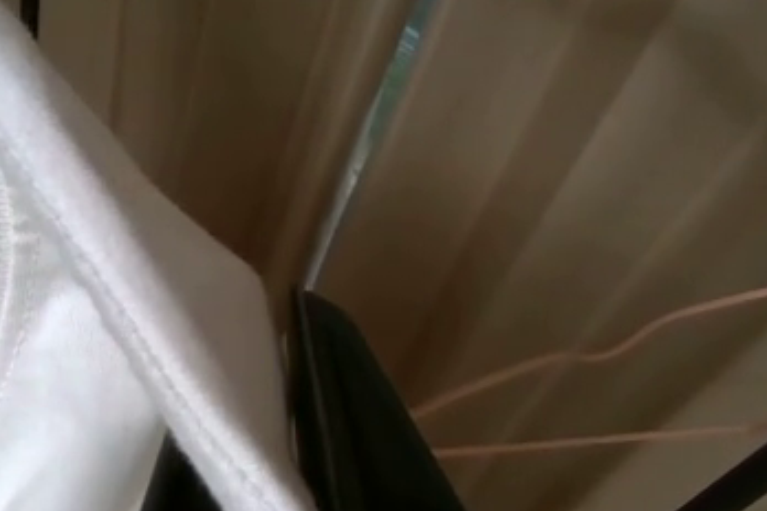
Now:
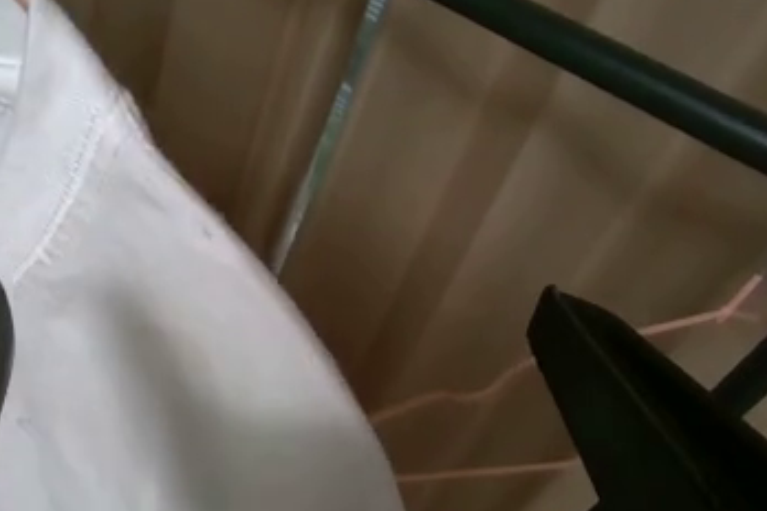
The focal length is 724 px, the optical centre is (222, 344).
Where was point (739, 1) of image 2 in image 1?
out of view
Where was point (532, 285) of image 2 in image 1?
[630, 230]
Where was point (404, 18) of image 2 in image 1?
out of view
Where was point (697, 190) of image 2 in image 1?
out of view
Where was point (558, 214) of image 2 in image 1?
[670, 143]
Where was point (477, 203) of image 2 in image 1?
[573, 133]
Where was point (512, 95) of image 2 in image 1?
[621, 4]
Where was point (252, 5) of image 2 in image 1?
out of view
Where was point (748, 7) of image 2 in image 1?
out of view
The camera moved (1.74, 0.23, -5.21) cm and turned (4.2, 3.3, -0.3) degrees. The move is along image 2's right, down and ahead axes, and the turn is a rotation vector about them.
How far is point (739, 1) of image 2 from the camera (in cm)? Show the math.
Match in image 1: out of view, so can't triangulate
Depth by eye: about 49.6 cm
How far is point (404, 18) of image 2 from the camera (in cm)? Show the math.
Match in image 1: out of view, so can't triangulate
Depth by eye: about 63.3 cm
